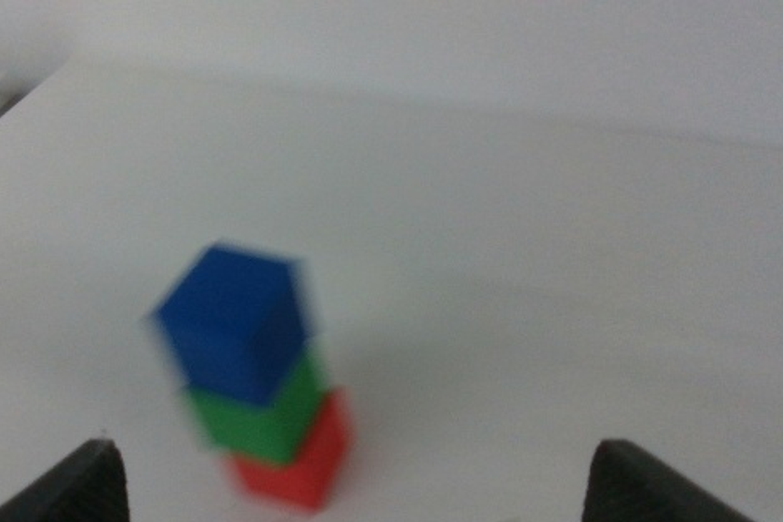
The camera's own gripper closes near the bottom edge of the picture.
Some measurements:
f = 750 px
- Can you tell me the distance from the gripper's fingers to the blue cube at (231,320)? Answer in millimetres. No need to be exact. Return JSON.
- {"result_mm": 213}
